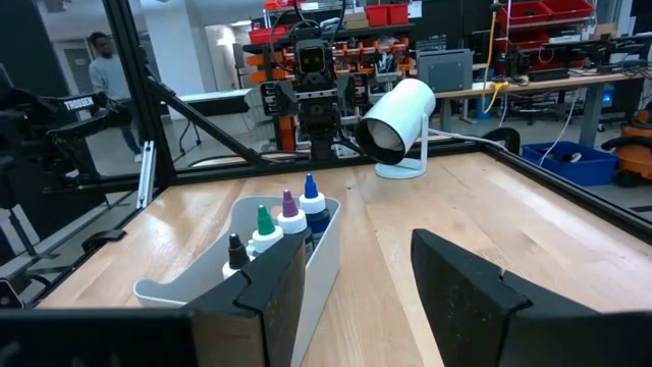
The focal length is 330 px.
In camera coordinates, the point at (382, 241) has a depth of 426 mm.
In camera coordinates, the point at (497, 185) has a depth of 541 mm.
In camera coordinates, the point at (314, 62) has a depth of 552 mm.
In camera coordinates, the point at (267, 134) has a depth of 2710 mm.
